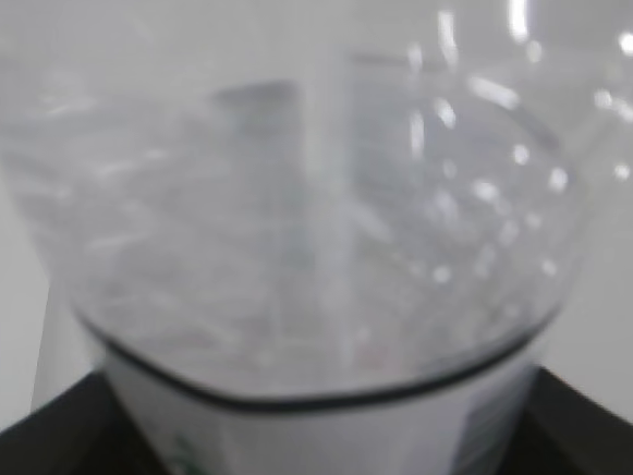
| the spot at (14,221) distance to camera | 383 mm |
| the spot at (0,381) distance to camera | 357 mm |
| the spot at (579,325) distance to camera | 327 mm |
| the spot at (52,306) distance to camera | 432 mm |
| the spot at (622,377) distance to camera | 320 mm |
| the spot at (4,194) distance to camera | 372 mm |
